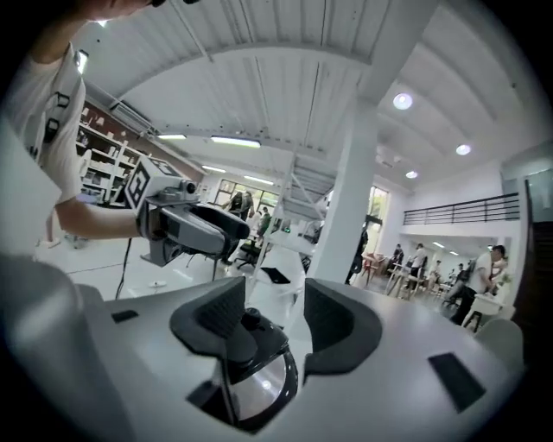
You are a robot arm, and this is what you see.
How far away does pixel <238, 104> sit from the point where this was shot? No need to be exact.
1.9 m
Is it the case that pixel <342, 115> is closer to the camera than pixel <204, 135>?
Yes
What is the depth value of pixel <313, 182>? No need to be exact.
1.7 m
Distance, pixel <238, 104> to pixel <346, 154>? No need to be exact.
2.2 m
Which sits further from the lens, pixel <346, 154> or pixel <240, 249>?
Pixel <240, 249>
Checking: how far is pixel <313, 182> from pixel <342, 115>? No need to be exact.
1.1 m
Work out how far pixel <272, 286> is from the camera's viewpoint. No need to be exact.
1.2 m
